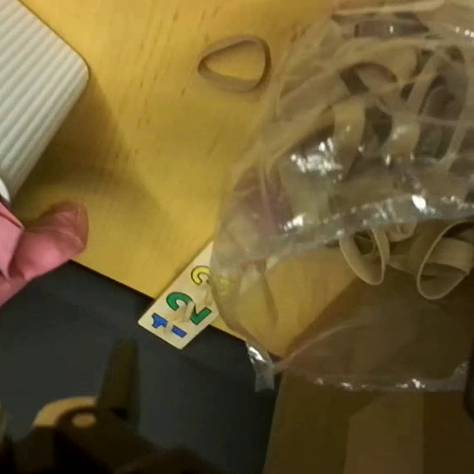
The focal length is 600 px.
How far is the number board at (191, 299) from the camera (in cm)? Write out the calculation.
True size ≈ 5.6 cm
Edge pixels: (172, 282), (215, 321)
Size in pixels = √((215 - 172)² + (321 - 282)²) = 58 px
Distance = focal length × true size / size in pixels = 600 × 5.6 / 58 = 57.9 cm
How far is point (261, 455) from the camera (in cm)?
58.8
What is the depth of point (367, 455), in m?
0.36
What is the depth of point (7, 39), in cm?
38.6
